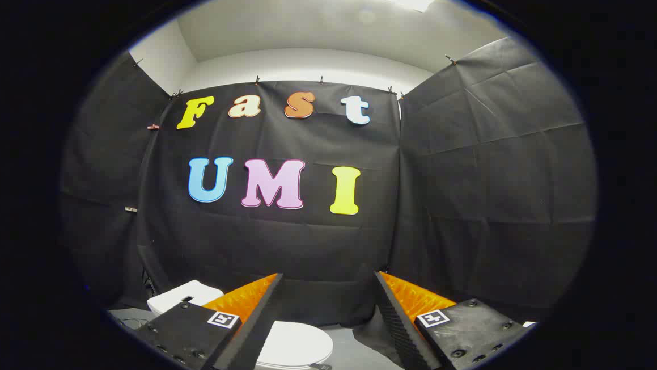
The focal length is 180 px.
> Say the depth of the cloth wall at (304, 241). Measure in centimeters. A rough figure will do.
It's about 100cm away.
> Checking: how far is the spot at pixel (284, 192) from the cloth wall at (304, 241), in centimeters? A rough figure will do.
34cm or so.
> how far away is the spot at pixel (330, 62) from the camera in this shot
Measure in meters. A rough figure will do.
Somewhere near 1.50m.
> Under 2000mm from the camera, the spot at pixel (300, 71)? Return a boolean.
true
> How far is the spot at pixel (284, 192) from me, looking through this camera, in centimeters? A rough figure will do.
Its depth is about 103cm.
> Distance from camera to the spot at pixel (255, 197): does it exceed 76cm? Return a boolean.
true
